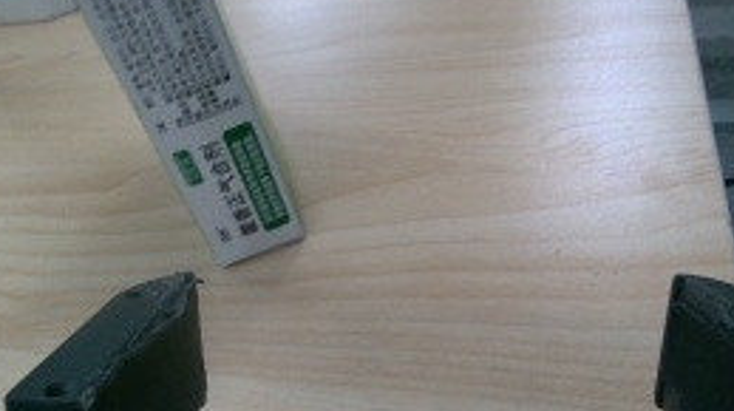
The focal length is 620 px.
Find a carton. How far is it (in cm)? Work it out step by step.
Position in the image: (185, 92)
Edges: (134, 106), (235, 55)
Size in the image = √((235 - 134)² + (106 - 55)²) = 113 px
Physical size ≈ 2.7 cm
Distance from the camera = focal length · physical size / size in the image = 620 · 2.7 / 113 = 14.8 cm
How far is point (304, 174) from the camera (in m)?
0.215
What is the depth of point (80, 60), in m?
0.314
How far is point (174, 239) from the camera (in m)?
0.202
